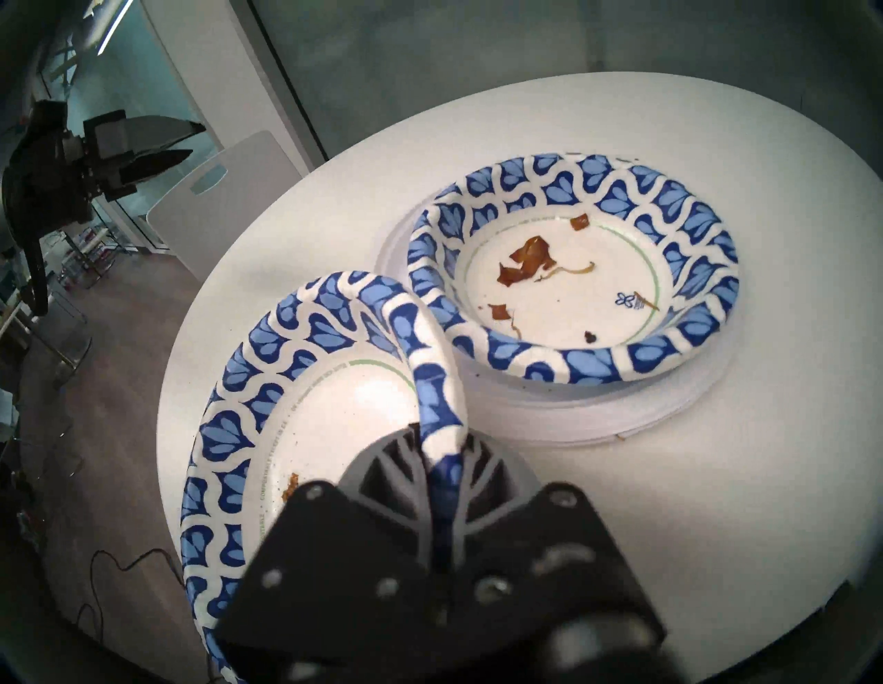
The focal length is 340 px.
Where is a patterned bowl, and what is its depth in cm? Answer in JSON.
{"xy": [645, 286], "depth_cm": 19.6}
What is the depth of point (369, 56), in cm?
81.7
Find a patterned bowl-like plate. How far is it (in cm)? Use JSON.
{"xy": [350, 362], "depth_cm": 20.7}
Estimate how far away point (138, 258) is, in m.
3.250
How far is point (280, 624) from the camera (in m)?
0.042
